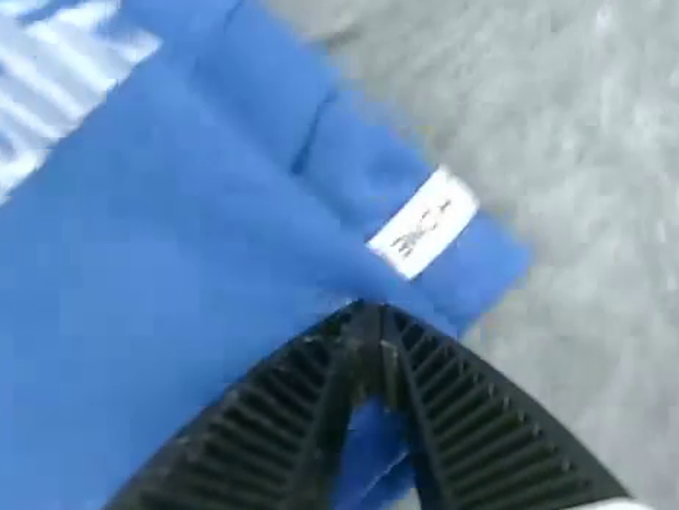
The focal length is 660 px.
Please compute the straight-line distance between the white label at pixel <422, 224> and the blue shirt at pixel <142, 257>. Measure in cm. Around 5.1 cm.
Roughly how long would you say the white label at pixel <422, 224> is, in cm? Around 2.1 cm.
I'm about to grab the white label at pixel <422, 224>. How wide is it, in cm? Around 1.1 cm.
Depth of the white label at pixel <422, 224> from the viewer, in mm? Around 123 mm.
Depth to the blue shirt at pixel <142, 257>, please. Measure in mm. Around 120 mm.
